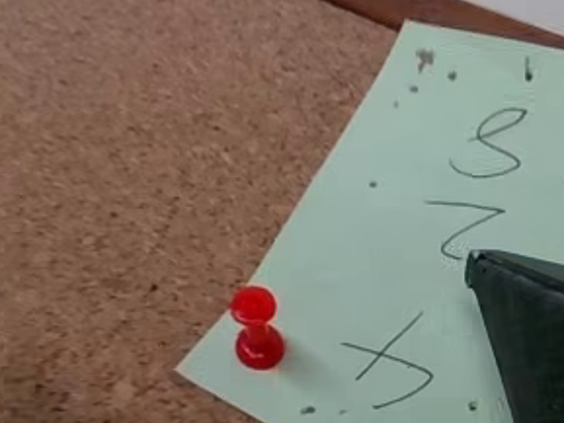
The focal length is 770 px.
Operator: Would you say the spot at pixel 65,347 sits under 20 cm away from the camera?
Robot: yep
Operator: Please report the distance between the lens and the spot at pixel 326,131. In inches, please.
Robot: I'd say 6.3 in.
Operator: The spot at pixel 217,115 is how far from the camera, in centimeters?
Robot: Estimated at 16.2 cm.
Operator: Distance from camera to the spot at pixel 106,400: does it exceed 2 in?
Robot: yep
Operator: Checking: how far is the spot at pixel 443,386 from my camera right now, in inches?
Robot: Roughly 4.6 in from the viewpoint.
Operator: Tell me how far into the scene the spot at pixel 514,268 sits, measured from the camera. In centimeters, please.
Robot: The camera is 10.1 cm from the spot at pixel 514,268.
